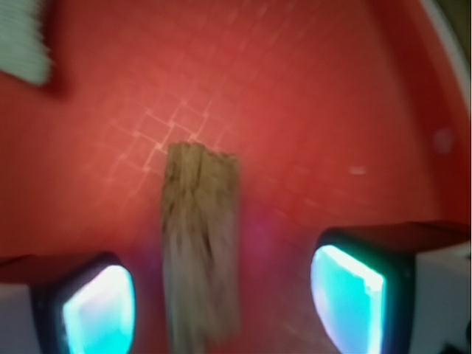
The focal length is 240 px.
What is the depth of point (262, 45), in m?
0.08
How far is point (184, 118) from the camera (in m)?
0.08
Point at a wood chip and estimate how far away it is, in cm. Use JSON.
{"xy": [201, 243], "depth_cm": 6.5}
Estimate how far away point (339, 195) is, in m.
0.08
